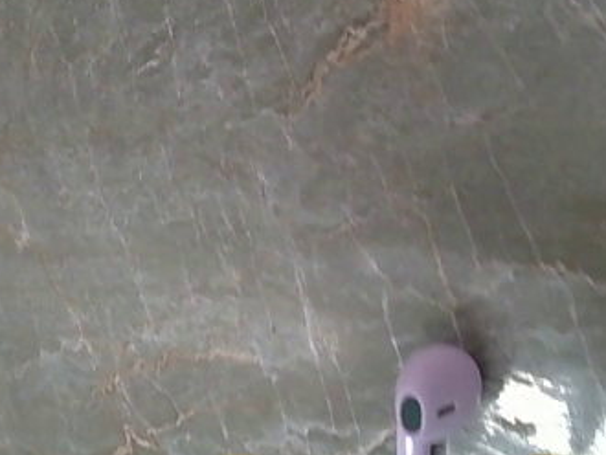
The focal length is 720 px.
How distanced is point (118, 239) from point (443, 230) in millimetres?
99

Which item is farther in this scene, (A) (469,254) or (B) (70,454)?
(B) (70,454)

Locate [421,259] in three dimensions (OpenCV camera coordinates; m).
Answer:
(0.020, 0.005, 0.121)

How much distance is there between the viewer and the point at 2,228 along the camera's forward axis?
233mm

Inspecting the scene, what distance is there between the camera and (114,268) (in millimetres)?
192

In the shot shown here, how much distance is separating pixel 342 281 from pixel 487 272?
0.032 metres

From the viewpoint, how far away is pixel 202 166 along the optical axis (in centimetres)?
15.6

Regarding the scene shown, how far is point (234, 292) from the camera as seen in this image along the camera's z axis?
0.523 ft

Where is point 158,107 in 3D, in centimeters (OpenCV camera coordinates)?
(-3.1, -2.6, 16.2)

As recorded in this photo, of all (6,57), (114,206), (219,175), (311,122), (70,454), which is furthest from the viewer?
(70,454)

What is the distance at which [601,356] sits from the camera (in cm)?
10.2

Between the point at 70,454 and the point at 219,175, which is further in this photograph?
the point at 70,454

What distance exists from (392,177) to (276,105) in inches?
1.14

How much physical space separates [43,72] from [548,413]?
151 millimetres

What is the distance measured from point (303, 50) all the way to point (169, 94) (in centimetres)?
4.2

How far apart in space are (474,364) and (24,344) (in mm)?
174

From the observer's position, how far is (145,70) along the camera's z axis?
0.162m

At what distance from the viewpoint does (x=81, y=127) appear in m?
0.187

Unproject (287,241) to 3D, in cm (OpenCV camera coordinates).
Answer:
(-0.3, 0.3, 14.3)

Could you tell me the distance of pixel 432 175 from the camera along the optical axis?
0.378 feet

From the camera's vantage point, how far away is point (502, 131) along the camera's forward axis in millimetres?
105

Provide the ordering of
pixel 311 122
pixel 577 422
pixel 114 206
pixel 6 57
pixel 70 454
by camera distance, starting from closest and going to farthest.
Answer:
pixel 577 422 → pixel 311 122 → pixel 114 206 → pixel 6 57 → pixel 70 454

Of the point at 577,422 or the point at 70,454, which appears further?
the point at 70,454
